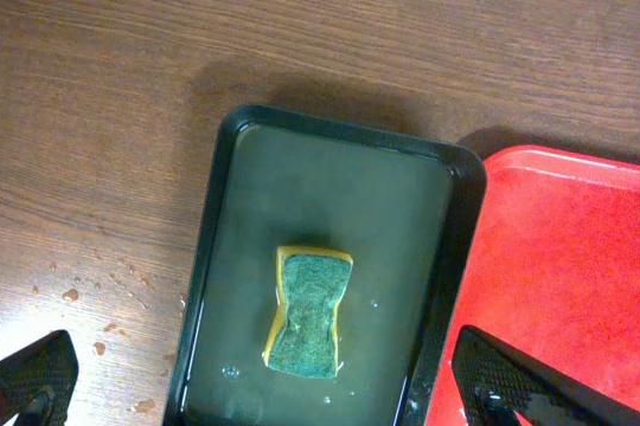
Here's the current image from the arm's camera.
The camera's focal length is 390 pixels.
Prompt: L/R offset to the sponge at (312,268) from the tips, in millimetres? Positive means right.
Response: 33

Prompt: Could you work out how far sideways the hand needs to shift to line up with the tray at (363,191), in millimetres? Use signs: + is right.
Response: 75

Prompt: Is the sponge at (312,268) beyond where the jaws end up after a 260 millimetres advance along their pointing direction? Reply YES or NO.
Response: NO

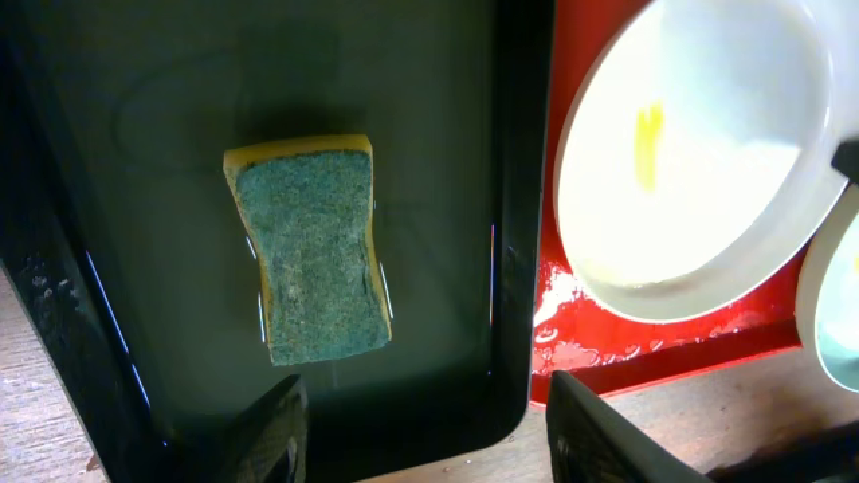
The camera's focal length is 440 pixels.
Prompt: L/R offset to the sponge at (299,180) from the tips, in millimetres? Positive means right.
Response: -48

Prompt: Could you work out how far sideways the hand needs to shift to line up with the white plate at (699,187), in millimetres? Count right as positive.
Response: 153

Prompt: Is the sponge at (299,180) beyond where the jaws end up after a 50 millimetres advance along their pointing direction? Reply YES or NO.
Response: YES

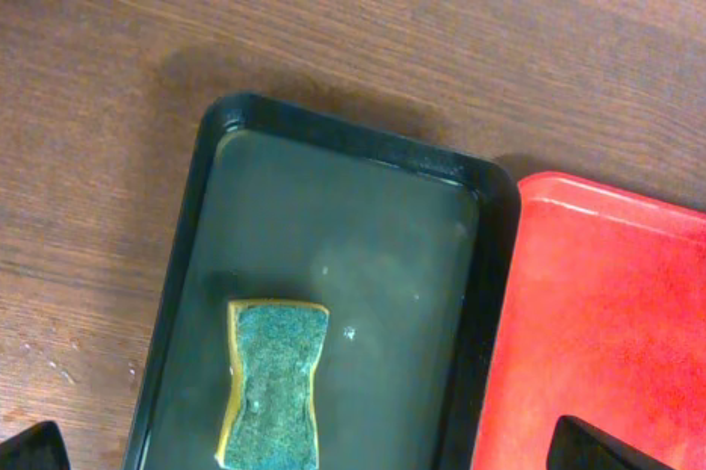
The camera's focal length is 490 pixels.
Prompt: L/R offset to the red tray at (640,278) from the tips, in millimetres? Positive means right.
Response: 234

Prompt: Could you work out how far sideways the hand needs to shift to line up with the sponge at (277,327), in millimetres? Count right as positive.
Response: -18

Prompt: Is the red tray at (640,278) beyond where the jaws end up after a 300 millimetres advance along their pointing direction? Reply YES or NO.
Response: NO

